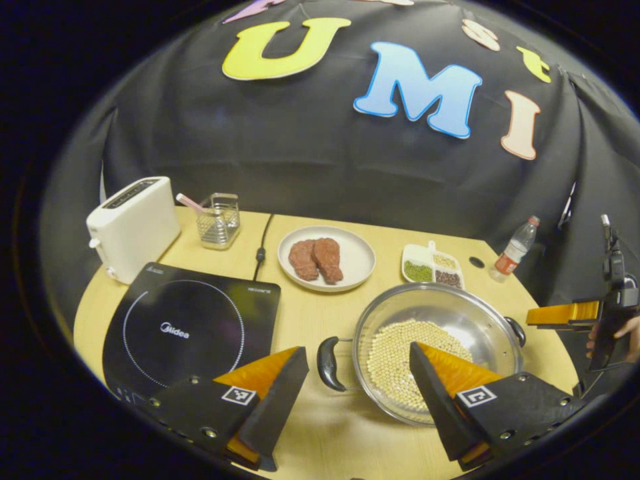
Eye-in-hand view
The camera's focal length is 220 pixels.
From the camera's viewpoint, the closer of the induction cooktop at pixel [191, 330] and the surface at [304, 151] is the induction cooktop at pixel [191, 330].
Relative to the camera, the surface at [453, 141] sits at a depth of 19.1 inches.
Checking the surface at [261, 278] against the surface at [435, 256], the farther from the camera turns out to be the surface at [435, 256].
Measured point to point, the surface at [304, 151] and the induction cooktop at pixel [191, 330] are 20.8 inches apart.
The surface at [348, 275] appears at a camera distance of 16.1 inches.
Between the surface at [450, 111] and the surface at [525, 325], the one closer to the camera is the surface at [525, 325].
